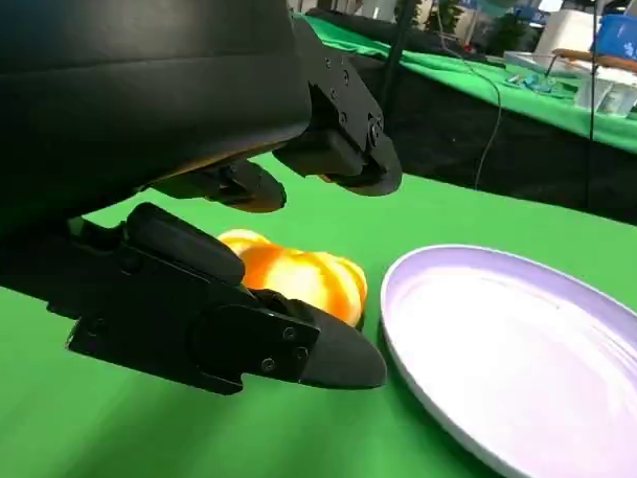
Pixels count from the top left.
Can you tell if the pale lilac plate located at [523, 357] is closer to the camera than pixel [458, 210]? Return JSON.
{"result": true}
What distance is pixel [619, 455] from the camera at (cm)? Return JSON.
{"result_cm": 19.8}
what is distance of pixel [545, 268] to the camera
(in cm) Return JSON.
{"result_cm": 31.1}
Is pixel [100, 128] further away from the camera than pixel [527, 309]? Return JSON.
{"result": false}
